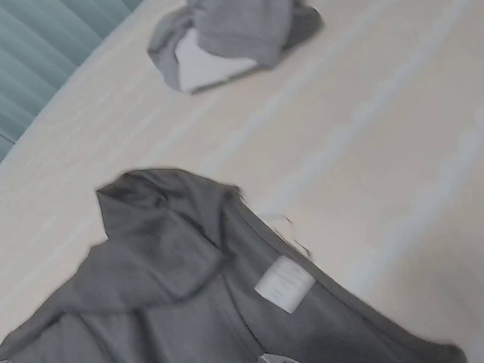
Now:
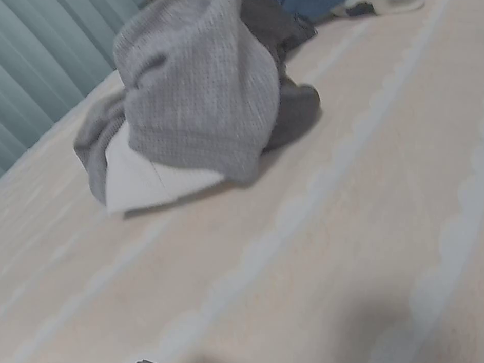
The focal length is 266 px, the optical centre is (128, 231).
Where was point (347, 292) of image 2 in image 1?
[318, 113]
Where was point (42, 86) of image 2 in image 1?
[86, 3]
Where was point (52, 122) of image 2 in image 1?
[100, 37]
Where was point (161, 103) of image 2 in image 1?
[218, 18]
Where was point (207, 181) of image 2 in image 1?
[247, 65]
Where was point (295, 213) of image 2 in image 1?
[296, 81]
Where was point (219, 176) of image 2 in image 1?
[254, 62]
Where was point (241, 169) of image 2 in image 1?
[267, 57]
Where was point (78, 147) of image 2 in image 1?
[150, 51]
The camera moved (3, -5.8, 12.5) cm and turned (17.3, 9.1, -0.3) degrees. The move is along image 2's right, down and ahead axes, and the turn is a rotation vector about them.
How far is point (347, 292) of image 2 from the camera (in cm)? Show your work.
In image 1: (318, 113)
Lens distortion: too large to triangulate
Depth by eye ~ 8.8 cm
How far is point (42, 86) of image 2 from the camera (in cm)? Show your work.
In image 1: (86, 3)
Lens distortion: too large to triangulate
Depth by eye ~ 116.2 cm
